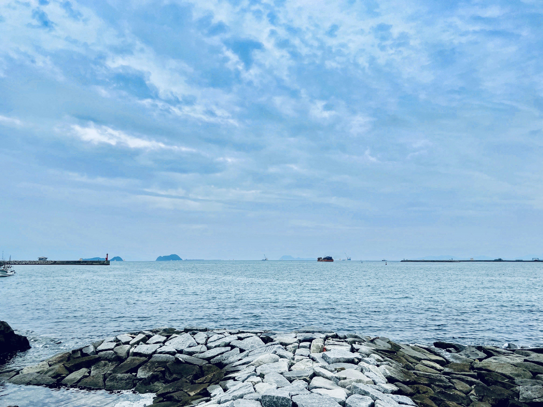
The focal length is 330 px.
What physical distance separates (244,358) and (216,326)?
29.4 feet

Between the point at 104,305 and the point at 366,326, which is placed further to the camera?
the point at 104,305

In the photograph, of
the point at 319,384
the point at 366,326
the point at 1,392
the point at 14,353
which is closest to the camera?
the point at 319,384

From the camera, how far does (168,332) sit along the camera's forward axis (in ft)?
52.4

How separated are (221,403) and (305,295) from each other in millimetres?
29993

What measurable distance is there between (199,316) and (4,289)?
3796 centimetres

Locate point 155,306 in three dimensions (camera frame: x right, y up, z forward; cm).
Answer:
(-1016, -902, 2861)

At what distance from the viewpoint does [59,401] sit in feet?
32.6

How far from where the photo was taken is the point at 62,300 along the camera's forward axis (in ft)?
107

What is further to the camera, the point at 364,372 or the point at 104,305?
the point at 104,305

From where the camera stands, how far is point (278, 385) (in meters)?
8.23

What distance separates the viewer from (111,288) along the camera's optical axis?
47.2 meters

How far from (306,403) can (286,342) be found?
616 centimetres

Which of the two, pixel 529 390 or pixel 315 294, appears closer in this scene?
pixel 529 390

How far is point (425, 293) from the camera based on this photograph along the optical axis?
4022cm

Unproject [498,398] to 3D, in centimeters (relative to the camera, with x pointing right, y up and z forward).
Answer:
(628, -538, 901)

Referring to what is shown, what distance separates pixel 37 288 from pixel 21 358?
38.2 meters

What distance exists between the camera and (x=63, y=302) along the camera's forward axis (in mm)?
31328

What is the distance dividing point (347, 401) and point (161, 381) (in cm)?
684

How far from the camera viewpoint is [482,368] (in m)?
11.3

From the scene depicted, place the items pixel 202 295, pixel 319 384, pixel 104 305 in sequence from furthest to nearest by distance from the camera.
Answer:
pixel 202 295 > pixel 104 305 > pixel 319 384

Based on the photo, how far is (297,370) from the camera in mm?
9289

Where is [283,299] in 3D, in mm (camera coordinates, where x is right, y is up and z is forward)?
(1266, -9818, 33375)
